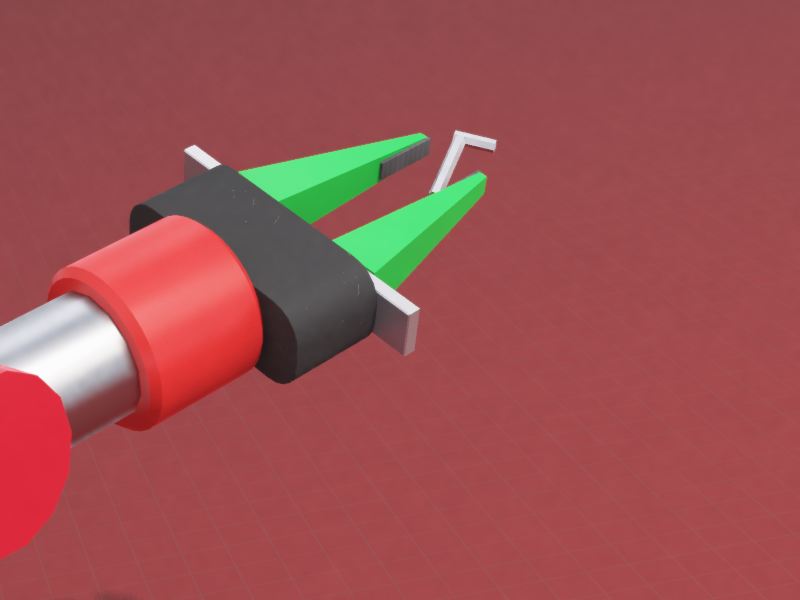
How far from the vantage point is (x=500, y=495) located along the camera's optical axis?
1.233 m

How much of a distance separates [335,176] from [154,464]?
59.2 centimetres

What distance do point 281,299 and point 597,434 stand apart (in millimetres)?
682

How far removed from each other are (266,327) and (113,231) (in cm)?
114.4

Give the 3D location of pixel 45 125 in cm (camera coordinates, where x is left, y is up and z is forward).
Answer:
(41.1, 20.3, 219.0)

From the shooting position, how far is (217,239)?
67.1 centimetres

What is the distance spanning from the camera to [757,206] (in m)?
1.812

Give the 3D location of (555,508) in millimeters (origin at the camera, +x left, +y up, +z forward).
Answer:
(-100, -134, 1213)

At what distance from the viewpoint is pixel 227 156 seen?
2039 mm

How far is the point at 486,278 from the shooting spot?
1638mm

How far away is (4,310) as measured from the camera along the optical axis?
5.240 ft

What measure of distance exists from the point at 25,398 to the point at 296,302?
0.108 m

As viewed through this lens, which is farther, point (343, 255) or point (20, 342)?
point (343, 255)

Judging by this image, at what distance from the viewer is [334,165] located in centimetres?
74.9

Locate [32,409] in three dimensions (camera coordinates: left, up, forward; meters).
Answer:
(0.120, -0.036, 0.614)

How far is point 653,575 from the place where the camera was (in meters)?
1.124

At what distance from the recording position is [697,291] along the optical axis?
1.591 m

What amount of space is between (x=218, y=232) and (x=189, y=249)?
0.102 ft

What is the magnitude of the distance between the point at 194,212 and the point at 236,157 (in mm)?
1342
